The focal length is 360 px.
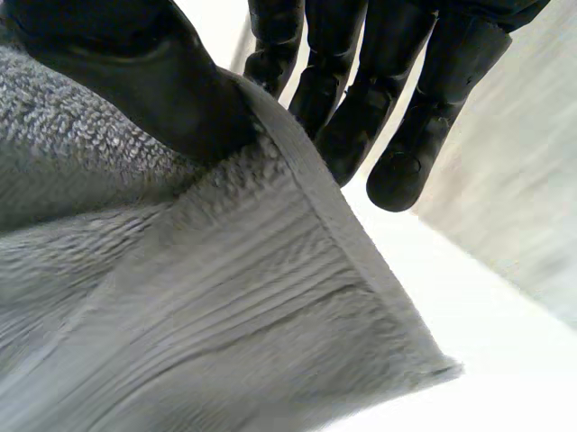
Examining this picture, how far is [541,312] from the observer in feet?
1.632

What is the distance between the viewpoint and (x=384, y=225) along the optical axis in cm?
53.0

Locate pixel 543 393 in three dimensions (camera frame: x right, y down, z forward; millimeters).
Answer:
(248, 174, 338)

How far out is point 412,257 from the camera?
47.3cm

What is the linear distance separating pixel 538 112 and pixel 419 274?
0.292 meters

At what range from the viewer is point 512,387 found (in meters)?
0.325

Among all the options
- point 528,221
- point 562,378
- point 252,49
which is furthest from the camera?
point 252,49

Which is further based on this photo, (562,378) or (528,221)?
(528,221)

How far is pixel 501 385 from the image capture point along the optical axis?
1.052 ft

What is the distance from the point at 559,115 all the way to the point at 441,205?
201 mm

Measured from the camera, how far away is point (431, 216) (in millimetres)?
607

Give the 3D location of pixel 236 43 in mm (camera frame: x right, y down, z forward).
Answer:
(-117, -407, 848)

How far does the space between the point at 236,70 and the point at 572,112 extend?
696 mm

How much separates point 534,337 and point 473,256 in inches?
6.44

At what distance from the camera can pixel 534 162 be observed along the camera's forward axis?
0.501 m

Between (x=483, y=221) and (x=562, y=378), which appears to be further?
(x=483, y=221)

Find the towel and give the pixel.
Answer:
[199,298]

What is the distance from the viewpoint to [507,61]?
0.510m
